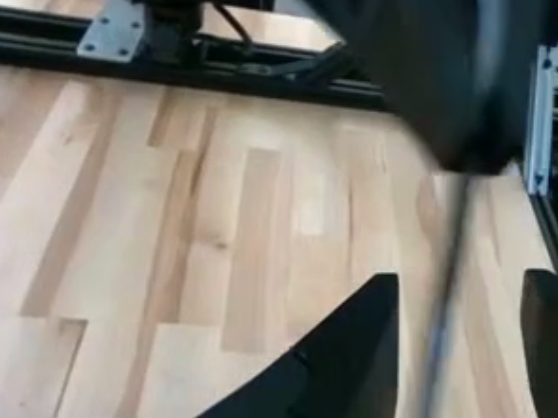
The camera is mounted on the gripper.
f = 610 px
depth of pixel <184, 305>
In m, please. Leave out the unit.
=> 0.456
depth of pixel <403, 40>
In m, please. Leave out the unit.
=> 0.102
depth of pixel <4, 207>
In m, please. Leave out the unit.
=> 0.510
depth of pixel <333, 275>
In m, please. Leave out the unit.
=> 0.485
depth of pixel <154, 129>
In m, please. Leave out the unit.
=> 0.592
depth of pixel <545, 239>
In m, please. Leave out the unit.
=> 0.533
